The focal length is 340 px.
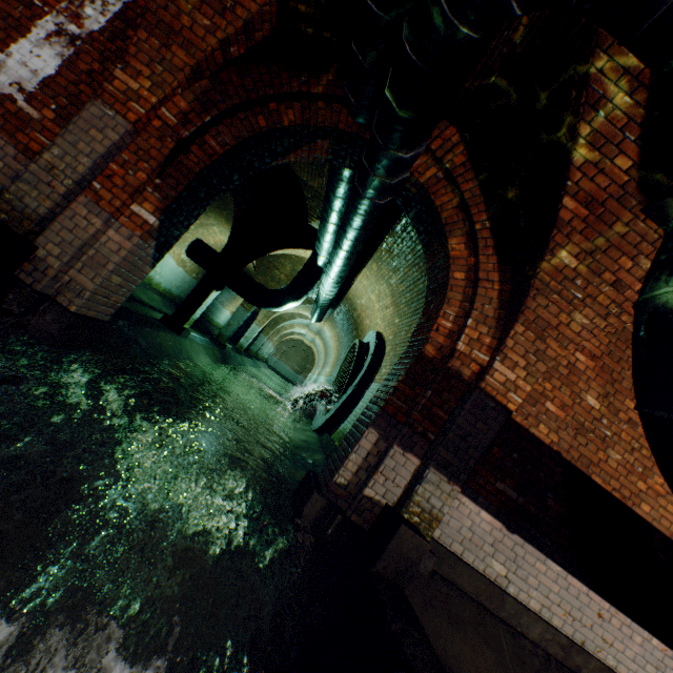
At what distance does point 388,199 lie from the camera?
15.1 ft

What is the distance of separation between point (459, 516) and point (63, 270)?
487cm

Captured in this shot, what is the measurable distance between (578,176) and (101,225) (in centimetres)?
468

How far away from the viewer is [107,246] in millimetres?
3549

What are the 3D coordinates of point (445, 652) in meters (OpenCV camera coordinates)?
(0.87, 2.51, 2.68)

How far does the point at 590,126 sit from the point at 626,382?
9.80 ft

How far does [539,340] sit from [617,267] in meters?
1.00

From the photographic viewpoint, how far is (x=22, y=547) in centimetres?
179

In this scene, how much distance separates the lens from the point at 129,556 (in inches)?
82.9

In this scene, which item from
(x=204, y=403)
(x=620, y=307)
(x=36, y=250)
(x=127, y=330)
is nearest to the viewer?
(x=36, y=250)

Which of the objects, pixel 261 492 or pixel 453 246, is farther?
pixel 453 246

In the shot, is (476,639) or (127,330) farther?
(127,330)

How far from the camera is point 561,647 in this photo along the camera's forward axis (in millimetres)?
3586

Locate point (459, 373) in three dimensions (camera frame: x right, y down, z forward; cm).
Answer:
(136, 42, 375)

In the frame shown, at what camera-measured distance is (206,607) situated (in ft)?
6.00

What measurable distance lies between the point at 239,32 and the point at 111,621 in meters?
4.90

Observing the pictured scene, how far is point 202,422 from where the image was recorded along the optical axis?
5.15 meters

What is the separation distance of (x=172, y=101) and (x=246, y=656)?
15.5ft

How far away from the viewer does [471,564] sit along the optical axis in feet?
12.0

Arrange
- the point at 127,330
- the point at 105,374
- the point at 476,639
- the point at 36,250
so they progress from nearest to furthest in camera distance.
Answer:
the point at 476,639, the point at 36,250, the point at 105,374, the point at 127,330

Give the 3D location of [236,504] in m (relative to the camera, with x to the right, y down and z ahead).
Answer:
(-0.94, 1.57, 3.15)

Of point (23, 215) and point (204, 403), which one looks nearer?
point (23, 215)

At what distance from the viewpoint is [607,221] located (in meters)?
3.25
